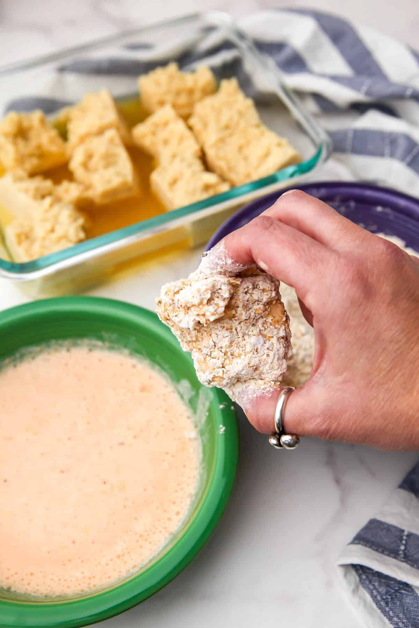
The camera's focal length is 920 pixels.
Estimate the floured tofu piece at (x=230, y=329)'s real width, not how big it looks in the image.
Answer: It measures about 1.8 inches.
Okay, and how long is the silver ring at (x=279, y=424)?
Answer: Best guess, 0.9 inches.
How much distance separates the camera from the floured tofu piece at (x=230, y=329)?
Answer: Approximately 14.3 inches.
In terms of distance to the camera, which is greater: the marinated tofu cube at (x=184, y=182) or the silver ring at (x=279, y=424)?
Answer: the marinated tofu cube
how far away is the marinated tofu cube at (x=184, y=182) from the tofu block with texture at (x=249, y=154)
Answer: About 1.7 inches.
